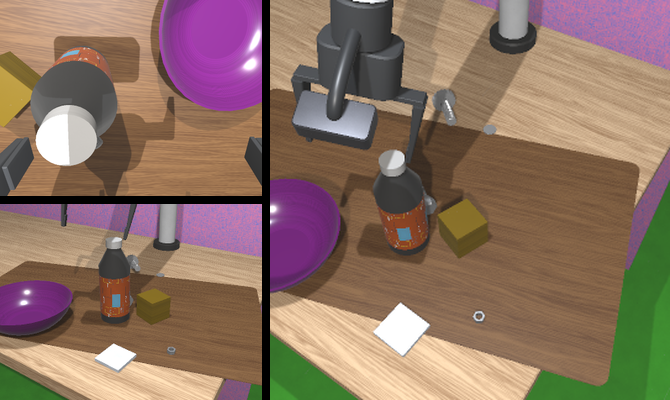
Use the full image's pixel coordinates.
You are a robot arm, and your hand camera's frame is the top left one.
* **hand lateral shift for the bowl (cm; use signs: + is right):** +12.1
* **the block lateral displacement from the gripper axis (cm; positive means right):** -12.7
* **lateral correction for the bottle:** left
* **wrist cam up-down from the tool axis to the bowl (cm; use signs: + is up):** +0.1
